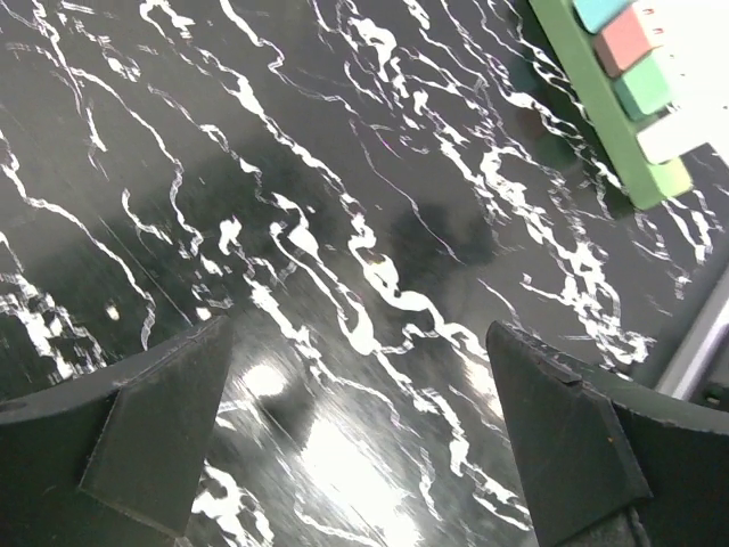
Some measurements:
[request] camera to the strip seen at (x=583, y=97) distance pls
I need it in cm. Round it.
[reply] Estimated at 42 centimeters.
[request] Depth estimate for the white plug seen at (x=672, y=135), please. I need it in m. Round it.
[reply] The depth is 0.36 meters.
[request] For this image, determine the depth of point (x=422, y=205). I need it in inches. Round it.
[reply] It's about 13 inches away.
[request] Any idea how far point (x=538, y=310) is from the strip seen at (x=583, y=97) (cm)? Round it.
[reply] About 22 centimeters apart.
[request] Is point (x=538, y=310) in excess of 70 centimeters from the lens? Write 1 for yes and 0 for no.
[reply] 0
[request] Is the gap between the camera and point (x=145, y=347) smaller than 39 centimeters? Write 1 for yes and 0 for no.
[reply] 1
